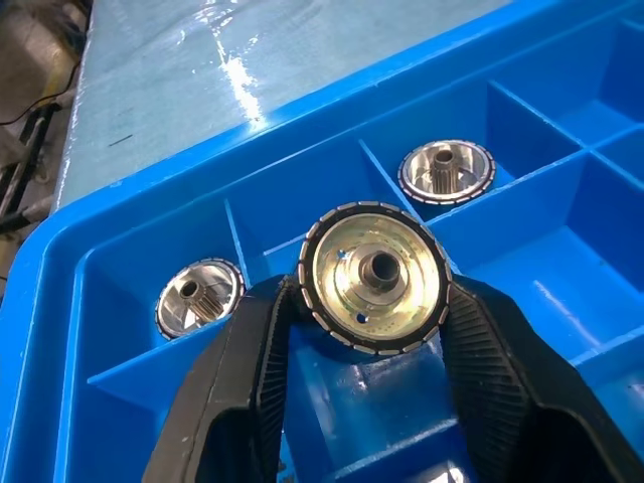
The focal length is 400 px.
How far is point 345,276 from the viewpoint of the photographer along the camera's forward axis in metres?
0.090

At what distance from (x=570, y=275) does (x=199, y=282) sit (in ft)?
0.417

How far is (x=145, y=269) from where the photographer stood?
0.151 m

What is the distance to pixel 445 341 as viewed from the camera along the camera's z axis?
0.297 ft

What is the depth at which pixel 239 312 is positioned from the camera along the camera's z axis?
0.078 meters

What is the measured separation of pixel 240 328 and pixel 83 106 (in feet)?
1.151

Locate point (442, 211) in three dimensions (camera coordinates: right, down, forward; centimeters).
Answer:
(4.4, -1.0, 13.9)

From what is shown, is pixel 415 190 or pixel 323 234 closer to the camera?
pixel 323 234

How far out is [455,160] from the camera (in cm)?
13.9

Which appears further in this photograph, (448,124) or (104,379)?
(448,124)

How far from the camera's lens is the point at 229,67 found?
299 mm

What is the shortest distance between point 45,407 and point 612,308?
16.7 cm

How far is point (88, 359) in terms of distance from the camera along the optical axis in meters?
0.119

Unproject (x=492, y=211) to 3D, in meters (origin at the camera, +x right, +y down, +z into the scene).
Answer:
(0.055, -0.009, 0.125)

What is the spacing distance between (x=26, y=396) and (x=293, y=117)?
0.356 ft

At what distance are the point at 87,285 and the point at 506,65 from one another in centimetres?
16.6

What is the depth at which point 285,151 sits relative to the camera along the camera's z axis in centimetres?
13.8

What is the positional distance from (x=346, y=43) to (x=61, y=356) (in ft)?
0.815

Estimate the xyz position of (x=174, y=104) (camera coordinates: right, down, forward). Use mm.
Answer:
(-103, -100, 292)

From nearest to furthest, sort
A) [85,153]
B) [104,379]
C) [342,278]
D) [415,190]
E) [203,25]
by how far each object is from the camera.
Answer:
1. [342,278]
2. [104,379]
3. [415,190]
4. [85,153]
5. [203,25]

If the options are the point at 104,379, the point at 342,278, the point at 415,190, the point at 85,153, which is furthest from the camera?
the point at 85,153

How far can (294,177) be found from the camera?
0.146 m

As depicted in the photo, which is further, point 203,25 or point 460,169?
point 203,25
